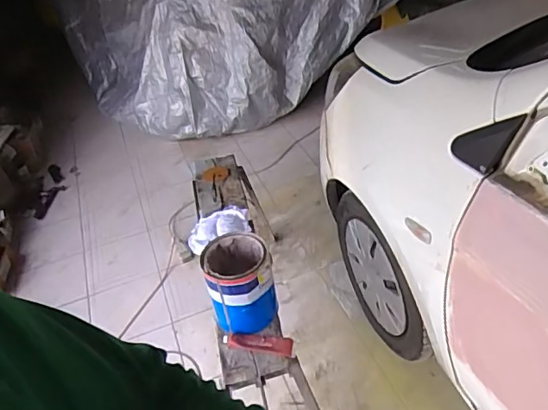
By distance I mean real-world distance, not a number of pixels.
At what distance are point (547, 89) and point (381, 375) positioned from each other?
1.166 m

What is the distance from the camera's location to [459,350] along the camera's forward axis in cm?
116.4

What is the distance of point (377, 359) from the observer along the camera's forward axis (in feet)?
5.621

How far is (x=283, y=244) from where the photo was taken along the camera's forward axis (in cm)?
236.7

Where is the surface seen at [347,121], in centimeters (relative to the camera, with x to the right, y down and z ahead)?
(22.4, -25.7, 153.8)

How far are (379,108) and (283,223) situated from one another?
1.219m

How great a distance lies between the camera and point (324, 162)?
66.31 inches

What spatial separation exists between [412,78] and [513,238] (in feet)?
1.515

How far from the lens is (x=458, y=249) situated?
1.027m

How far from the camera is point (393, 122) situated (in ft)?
4.187

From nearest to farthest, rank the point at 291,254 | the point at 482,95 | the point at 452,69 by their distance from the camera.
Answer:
the point at 482,95 → the point at 452,69 → the point at 291,254

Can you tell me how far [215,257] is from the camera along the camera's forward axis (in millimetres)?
1320

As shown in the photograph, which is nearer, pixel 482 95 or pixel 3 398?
pixel 3 398

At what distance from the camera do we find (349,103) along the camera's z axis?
151.1 cm

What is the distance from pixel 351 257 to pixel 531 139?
3.492 ft

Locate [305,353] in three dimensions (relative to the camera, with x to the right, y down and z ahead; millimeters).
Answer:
(113, 543, 1835)

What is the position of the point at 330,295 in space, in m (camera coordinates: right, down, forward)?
(0.225, 0.362, 2.018)

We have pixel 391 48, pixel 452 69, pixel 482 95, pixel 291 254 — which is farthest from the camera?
pixel 291 254

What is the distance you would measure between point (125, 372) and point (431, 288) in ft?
3.117

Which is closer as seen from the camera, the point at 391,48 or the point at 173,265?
the point at 391,48

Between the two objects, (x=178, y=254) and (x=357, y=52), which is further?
(x=178, y=254)

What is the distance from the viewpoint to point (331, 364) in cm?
177.1

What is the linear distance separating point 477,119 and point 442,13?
2.989 feet
